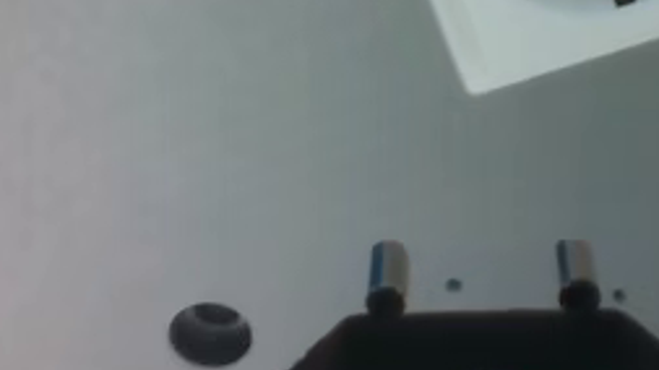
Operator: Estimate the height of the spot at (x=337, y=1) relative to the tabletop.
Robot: approximately 0.0 centimeters
